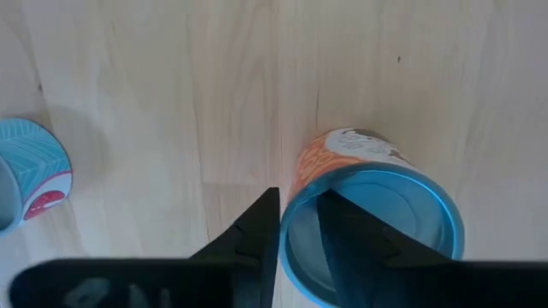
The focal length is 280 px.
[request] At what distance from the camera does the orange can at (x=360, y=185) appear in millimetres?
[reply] ~105 mm.
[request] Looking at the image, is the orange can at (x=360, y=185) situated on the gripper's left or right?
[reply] Right.
